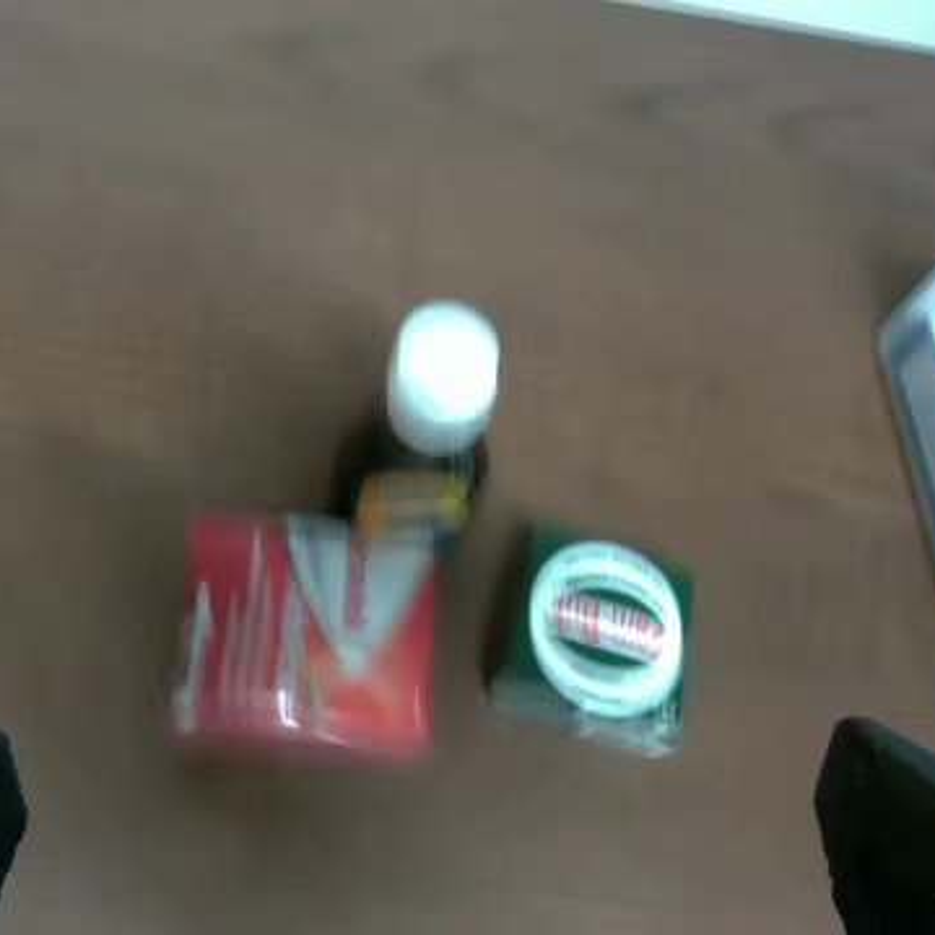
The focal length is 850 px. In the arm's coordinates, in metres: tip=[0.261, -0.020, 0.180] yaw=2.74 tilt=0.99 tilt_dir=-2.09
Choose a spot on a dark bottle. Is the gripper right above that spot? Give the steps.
Dark bottle: pixel (411, 455)
Where the gripper would land: (279, 887)
Offset right in the picture: about 0.026 m
Offset up in the picture: about 0.115 m
Picture right, in the arm's axes = (cos(yaw), sin(yaw)) = (cos(2.74), sin(2.74)) = (-0.920, 0.391)
Picture up, in the arm's axes = (-sin(yaw), cos(yaw)) = (-0.391, -0.920)
Move = offset right * picture right + offset up * picture up = 0.026 * (-0.920, 0.391) + 0.115 * (-0.391, -0.920) = (-0.069, -0.096) m
Target = tip + move = (0.261, -0.020) + (-0.069, -0.096) = (0.192, -0.116) m
Distance to move = sqrt((-0.069)^2 + (-0.096)^2) = 0.118 m
Lined up (within 0.02 m)? 0.118 >= 0.02, so no
